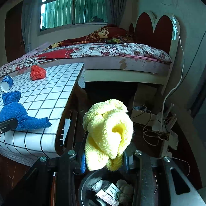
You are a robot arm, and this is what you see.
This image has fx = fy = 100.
The distance between the camera and the spot at x=126, y=49 comes out to 60.3 centimeters.
The 3D distance between the bed at x=106, y=52 and the spot at x=126, y=49 comes to 15.3 centimeters.
The distance between the lens and the round black trash bin at x=85, y=185 is 23.5 centimeters.
The camera is separated from the bed at x=106, y=52 by 58.4 centimeters.
The z-distance from the camera to the spot at x=165, y=69 is 65.9 centimeters.
Looking through the camera, the spot at x=148, y=80 is about 73.5 centimeters away.
